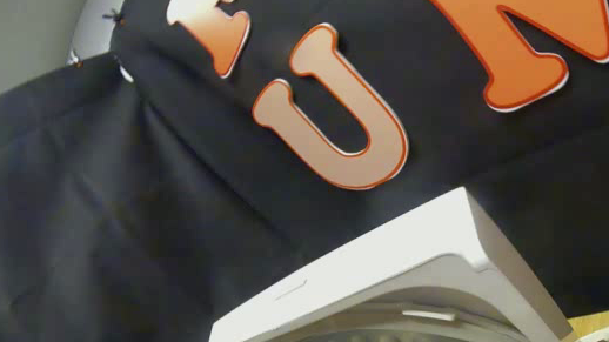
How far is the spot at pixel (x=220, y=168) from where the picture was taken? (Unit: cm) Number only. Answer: 86.5
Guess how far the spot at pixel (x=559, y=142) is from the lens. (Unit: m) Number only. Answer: 0.398
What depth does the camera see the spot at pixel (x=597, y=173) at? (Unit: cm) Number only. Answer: 37.6
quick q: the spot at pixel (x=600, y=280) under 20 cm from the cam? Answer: no
